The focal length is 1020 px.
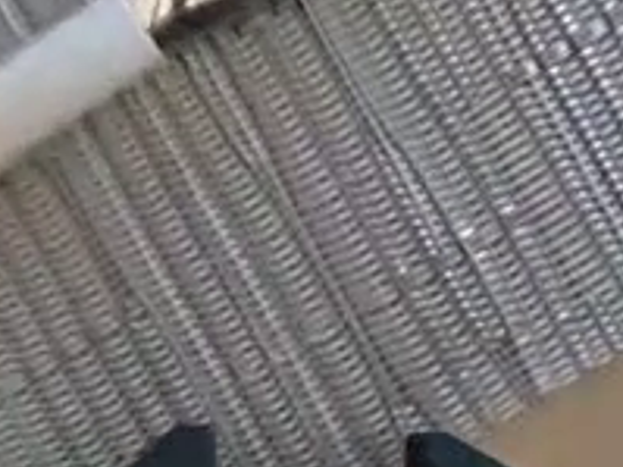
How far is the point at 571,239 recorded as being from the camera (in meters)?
0.113

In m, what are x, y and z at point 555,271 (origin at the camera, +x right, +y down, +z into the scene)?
(0.026, 0.004, 0.113)

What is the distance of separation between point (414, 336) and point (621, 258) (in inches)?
0.93

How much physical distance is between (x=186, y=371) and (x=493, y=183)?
0.040 metres

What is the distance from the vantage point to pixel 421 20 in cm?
11.2

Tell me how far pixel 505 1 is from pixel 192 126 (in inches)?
1.42

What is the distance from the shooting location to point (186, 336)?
0.114 m

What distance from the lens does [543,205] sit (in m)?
0.113

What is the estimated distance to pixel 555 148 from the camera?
113mm

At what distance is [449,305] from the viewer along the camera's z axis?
0.373 ft

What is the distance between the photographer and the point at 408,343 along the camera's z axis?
0.114 meters

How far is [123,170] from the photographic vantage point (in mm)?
114

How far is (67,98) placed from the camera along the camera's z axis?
112 millimetres

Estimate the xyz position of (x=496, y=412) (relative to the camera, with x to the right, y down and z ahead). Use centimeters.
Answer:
(2.0, 2.0, 11.5)

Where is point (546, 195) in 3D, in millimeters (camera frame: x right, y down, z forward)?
(25, -4, 113)

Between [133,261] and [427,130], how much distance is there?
0.117 ft

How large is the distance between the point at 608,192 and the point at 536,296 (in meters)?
0.013

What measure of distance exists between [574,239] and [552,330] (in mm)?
10
